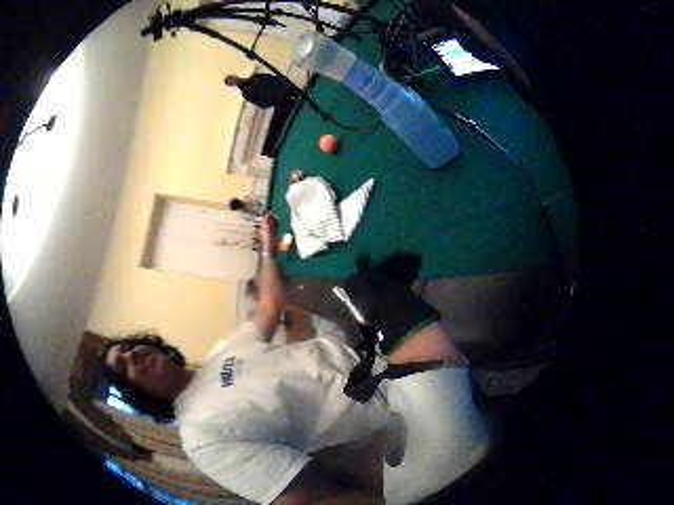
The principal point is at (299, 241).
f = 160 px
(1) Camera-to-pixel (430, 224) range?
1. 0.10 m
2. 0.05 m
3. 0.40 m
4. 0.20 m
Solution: 4
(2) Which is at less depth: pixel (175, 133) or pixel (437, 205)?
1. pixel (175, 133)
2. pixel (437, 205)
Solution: 2
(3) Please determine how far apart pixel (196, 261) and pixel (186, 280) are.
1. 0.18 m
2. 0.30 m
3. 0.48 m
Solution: 3
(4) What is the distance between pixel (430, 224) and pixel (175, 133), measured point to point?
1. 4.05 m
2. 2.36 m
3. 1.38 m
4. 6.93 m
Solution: 1
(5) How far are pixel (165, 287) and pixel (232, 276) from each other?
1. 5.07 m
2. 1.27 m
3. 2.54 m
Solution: 2
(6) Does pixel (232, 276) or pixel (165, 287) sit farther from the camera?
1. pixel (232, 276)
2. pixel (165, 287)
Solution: 1
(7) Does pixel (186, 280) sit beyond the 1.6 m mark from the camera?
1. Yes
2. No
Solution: 1
